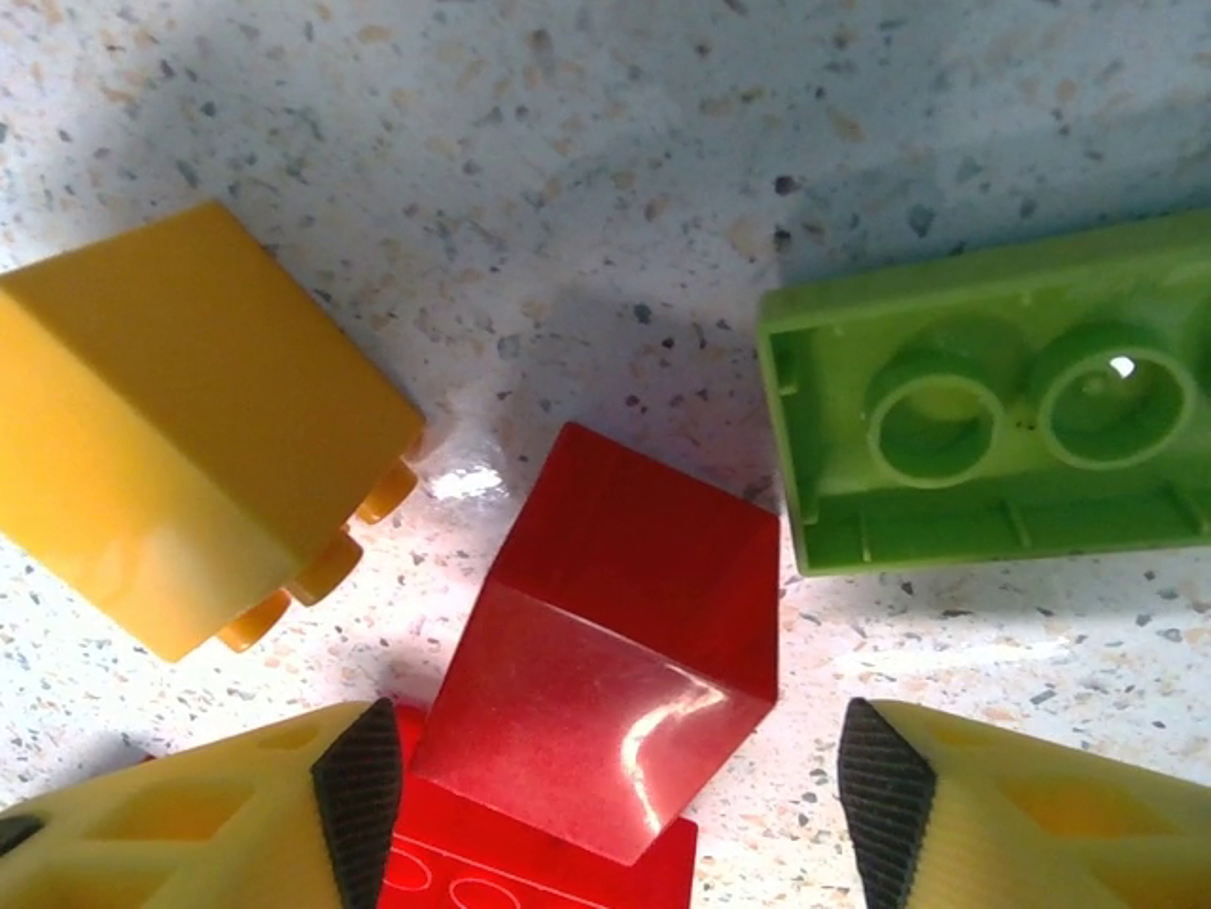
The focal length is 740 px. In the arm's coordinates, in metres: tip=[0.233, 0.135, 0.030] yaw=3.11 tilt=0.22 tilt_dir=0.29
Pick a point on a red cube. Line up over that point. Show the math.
Red cube: at (606, 663)
Where the gripper would land: (619, 737)
Offset right in the image: about -0.001 m
Offset up in the image: about 0.019 m
Image right, in the arm's axes = (cos(yaw), sin(yaw)) = (cos(3.11), sin(3.11)) = (-1.000, 0.032)
Image up, in the arm's axes = (-sin(yaw), cos(yaw)) = (-0.032, -1.000)
Move = offset right * image right + offset up * image up = -0.001 * (-1.000, 0.032) + 0.019 * (-0.032, -1.000) = (0.000, -0.019) m
Target = tip + move = (0.233, 0.135) + (0.000, -0.019) = (0.233, 0.116) m
Length of the move = sqrt(0.000^2 + (-0.019)^2) = 0.019 m
Lined up already (within 0.02 m)? 0.019 < 0.02, so yes
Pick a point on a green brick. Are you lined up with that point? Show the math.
Green brick: at (992, 444)
Where the gripper would land: (619, 737)
Offset right in the image: about 0.036 m
Offset up in the image: about 0.041 m
Image right, in the arm's axes = (cos(yaw), sin(yaw)) = (cos(3.11), sin(3.11)) = (-1.000, 0.032)
Image up, in the arm's axes = (-sin(yaw), cos(yaw)) = (-0.032, -1.000)
Move = offset right * image right + offset up * image up = 0.036 * (-1.000, 0.032) + 0.041 * (-0.032, -1.000) = (-0.037, -0.040) m
Target = tip + move = (0.233, 0.135) + (-0.037, -0.040) = (0.196, 0.095) m
Length of the move = sqrt((-0.037)^2 + (-0.040)^2) = 0.054 m
Lined up (within 0.02 m)? 0.054 >= 0.02, so no
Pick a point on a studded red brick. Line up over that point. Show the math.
Studded red brick: at (521, 868)
Where the gripper would land: (619, 737)
Offset right in the image: about -0.017 m
Offset up in the image: about -0.038 m
Image right, in the arm's axes = (cos(yaw), sin(yaw)) = (cos(3.11), sin(3.11)) = (-1.000, 0.032)
Image up, in the arm's axes = (-sin(yaw), cos(yaw)) = (-0.032, -1.000)
Move = offset right * image right + offset up * image up = -0.017 * (-1.000, 0.032) + (-0.038) * (-0.032, -1.000) = (0.018, 0.037) m
Target = tip + move = (0.233, 0.135) + (0.018, 0.037) = (0.251, 0.172) m
Length of the move = sqrt(0.018^2 + 0.037^2) = 0.041 m
Lined up already (within 0.02 m)? 0.041 >= 0.02, so no
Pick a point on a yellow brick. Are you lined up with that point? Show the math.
Yellow brick: at (190, 427)
Where the gripper would land: (619, 737)
Offset right in the image: about -0.042 m
Offset up in the image: about 0.044 m
Image right, in the arm's axes = (cos(yaw), sin(yaw)) = (cos(3.11), sin(3.11)) = (-1.000, 0.032)
Image up, in the arm's axes = (-sin(yaw), cos(yaw)) = (-0.032, -1.000)
Move = offset right * image right + offset up * image up = -0.042 * (-1.000, 0.032) + 0.044 * (-0.032, -1.000) = (0.041, -0.045) m
Target = tip + move = (0.233, 0.135) + (0.041, -0.045) = (0.274, 0.090) m
Length of the move = sqrt(0.041^2 + (-0.045)^2) = 0.061 m
Lined up (within 0.02 m)? 0.061 >= 0.02, so no
